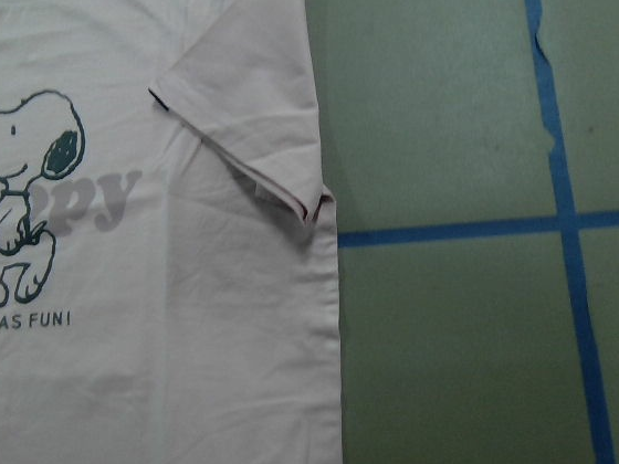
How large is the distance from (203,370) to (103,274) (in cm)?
10.0

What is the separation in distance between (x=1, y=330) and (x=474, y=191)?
336 millimetres

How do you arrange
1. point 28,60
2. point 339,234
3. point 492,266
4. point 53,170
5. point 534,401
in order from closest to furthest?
point 534,401 → point 492,266 → point 339,234 → point 53,170 → point 28,60

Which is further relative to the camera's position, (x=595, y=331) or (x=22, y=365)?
(x=22, y=365)

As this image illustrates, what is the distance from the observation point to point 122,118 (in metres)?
0.38

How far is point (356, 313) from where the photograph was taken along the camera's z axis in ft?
1.02

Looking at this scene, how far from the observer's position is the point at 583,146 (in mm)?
309

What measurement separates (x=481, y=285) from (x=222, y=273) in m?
0.16

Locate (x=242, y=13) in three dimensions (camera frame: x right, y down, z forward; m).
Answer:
(-0.050, -0.163, 0.382)

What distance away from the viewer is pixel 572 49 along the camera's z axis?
325mm

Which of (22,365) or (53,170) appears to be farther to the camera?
(53,170)

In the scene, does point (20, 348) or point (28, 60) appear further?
point (28, 60)

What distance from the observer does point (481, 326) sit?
29.6 cm

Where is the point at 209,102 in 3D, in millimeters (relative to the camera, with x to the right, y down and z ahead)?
(-72, -94, 368)

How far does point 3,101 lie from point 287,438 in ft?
1.13

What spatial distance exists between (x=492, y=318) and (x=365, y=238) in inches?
3.48

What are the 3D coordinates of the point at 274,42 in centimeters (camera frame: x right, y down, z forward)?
(-2.5, -13.7, 37.0)

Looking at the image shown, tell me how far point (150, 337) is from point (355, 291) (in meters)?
0.14

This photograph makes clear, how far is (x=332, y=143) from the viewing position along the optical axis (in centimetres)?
34.4

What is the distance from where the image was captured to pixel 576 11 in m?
0.33

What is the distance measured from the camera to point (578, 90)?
0.32 metres

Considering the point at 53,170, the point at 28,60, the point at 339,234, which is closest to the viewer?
the point at 339,234

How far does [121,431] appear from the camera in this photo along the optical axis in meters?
0.32
